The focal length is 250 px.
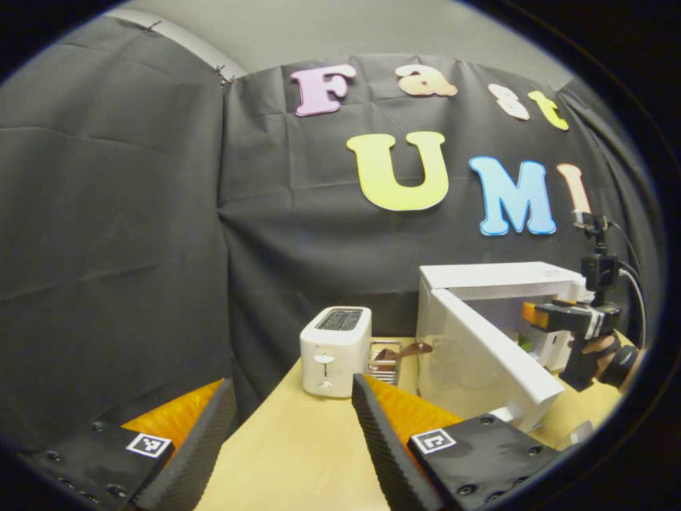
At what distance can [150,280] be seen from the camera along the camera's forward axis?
20.17 inches

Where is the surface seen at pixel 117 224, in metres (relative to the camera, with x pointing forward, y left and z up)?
(0.423, 0.532, 0.100)

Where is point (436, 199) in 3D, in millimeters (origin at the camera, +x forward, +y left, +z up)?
(789, -332, 215)

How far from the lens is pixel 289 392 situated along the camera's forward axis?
1.666 feet

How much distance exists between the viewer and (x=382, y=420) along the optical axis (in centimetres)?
8.5

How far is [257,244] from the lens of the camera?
2.788ft

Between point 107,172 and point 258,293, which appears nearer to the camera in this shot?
point 107,172

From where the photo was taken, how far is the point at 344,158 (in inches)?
32.63

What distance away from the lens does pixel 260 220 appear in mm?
837

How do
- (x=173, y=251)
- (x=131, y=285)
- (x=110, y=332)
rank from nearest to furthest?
(x=110, y=332)
(x=131, y=285)
(x=173, y=251)

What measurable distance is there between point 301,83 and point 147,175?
79.6 centimetres

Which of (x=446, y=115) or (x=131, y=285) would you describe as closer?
(x=131, y=285)

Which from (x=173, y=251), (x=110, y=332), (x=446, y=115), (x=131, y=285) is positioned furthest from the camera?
(x=446, y=115)

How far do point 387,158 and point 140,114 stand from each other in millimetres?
827

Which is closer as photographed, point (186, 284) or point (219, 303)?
point (186, 284)

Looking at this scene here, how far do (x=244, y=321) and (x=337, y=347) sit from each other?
0.559 m

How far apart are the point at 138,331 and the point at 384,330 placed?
2.536 feet

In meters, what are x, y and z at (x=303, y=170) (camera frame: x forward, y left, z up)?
(0.835, 0.119, 0.345)

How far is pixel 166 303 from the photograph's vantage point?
553 mm

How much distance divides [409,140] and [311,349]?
818 mm

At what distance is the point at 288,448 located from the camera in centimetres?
31.4

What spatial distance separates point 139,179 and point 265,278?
0.578 meters

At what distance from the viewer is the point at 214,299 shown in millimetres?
742
